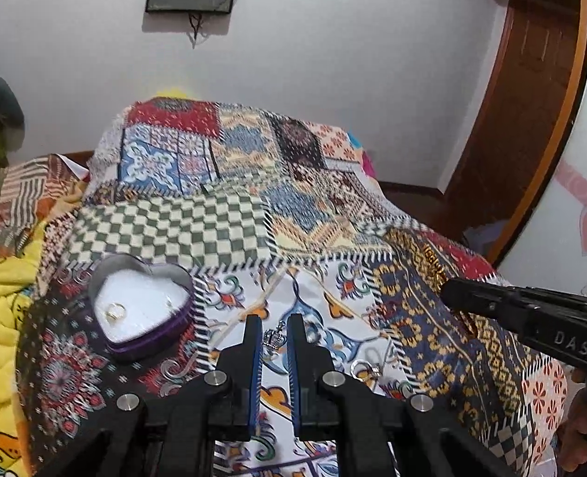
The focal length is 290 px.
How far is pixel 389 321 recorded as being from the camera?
12.15 inches

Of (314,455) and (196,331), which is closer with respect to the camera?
(314,455)

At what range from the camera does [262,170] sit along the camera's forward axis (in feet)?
2.00

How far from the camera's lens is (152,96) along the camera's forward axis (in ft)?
3.83

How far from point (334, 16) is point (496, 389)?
1.63 metres

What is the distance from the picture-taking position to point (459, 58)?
4.847 ft

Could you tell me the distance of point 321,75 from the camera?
4.539ft

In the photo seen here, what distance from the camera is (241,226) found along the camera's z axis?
32.3 cm

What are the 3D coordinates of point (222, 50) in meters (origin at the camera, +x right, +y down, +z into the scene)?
(-0.330, -0.921, 1.138)

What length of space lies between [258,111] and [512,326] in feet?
2.67

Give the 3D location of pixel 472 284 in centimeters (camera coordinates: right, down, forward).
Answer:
(11.3, 2.7, 15.3)

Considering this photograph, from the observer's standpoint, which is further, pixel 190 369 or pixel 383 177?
pixel 383 177

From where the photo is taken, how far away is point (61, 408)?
14.2cm

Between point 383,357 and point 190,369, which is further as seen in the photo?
point 383,357

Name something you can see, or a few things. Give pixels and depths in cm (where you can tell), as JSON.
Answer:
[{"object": "stone", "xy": [363, 369], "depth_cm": 24.5}, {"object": "wooden door", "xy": [526, 91]}, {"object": "tin", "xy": [143, 312], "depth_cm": 21.2}, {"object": "small silver crown charm", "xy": [274, 338], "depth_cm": 25.1}, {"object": "gold ring", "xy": [115, 312]}, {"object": "patchwork quilt", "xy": [321, 241], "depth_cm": 36.3}]

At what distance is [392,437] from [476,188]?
2227 millimetres

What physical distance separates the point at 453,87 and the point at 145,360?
2.28 m

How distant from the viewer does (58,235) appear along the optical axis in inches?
11.64
